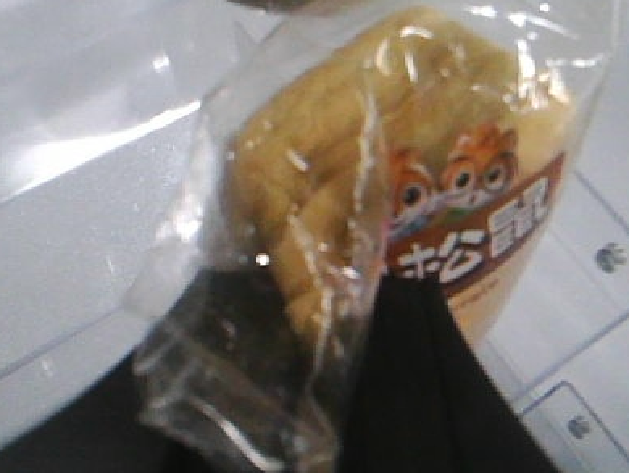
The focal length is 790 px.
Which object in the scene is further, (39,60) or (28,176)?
(39,60)

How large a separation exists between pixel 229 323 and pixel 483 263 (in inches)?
2.68

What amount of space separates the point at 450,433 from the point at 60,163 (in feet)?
1.03

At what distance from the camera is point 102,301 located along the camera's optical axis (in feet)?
1.11

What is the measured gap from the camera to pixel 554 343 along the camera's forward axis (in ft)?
1.13

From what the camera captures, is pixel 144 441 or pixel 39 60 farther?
pixel 39 60

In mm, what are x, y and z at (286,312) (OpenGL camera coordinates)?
(-3, -9, -98)

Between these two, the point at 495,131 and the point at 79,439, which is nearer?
the point at 79,439

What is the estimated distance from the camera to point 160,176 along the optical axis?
1.185 ft

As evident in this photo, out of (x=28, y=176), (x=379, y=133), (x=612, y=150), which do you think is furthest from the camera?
(x=612, y=150)

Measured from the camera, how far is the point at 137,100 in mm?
379

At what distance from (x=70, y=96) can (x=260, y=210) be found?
30.0 centimetres

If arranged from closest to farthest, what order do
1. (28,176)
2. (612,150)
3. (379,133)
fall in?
(379,133) < (28,176) < (612,150)

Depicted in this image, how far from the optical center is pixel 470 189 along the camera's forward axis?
0.450 ft

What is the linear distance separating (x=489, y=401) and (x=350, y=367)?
16 mm

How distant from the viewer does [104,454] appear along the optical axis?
3.02 inches

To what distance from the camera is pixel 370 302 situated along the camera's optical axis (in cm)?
10.2

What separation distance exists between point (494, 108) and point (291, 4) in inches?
2.49

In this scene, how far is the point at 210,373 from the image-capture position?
0.09 meters

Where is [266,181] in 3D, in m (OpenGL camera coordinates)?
(-0.007, 0.008, -0.109)

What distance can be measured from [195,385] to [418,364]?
26 mm

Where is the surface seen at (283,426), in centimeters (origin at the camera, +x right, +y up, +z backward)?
(-0.3, -2.0, -8.5)

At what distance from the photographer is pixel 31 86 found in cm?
37.8
